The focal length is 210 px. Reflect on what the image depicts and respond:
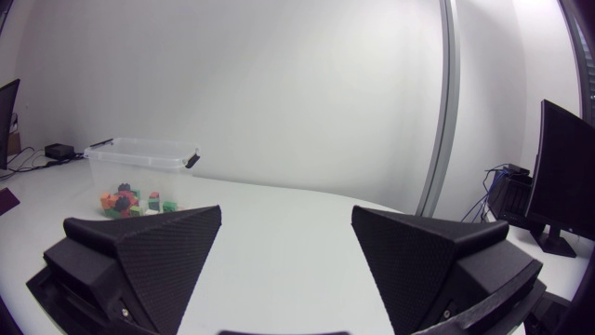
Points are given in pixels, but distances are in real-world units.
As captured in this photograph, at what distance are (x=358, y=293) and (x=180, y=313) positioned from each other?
35.3 cm

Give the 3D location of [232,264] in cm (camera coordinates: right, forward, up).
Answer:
(-10.7, 35.5, -20.5)

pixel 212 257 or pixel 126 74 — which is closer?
pixel 212 257

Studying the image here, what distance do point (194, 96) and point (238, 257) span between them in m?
0.613

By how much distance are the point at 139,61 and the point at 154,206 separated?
26.98 inches

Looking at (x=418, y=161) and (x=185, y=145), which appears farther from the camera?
(x=418, y=161)

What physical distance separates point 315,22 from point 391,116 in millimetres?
480

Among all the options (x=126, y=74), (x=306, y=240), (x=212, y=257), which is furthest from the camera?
(x=126, y=74)

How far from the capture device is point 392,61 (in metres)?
0.730

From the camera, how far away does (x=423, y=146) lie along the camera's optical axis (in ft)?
2.672

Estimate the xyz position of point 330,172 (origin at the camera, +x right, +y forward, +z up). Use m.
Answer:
(0.162, 0.820, -0.062)

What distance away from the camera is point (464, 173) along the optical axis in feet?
2.740

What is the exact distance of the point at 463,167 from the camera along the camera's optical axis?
2.714 ft

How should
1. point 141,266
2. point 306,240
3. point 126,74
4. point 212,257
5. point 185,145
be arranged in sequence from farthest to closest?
point 126,74, point 185,145, point 306,240, point 212,257, point 141,266

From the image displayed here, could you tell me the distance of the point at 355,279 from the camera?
34.4 centimetres

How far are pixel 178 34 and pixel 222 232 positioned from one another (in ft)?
2.495

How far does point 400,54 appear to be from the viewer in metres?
0.723

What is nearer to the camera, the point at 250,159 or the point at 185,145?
the point at 185,145

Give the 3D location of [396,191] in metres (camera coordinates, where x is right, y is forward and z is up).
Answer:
(0.481, 0.854, -0.154)

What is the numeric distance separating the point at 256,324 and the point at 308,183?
0.623 meters

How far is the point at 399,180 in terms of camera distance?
84.3 cm

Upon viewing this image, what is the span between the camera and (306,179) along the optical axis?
0.821 metres

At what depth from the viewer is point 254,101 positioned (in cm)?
74.8
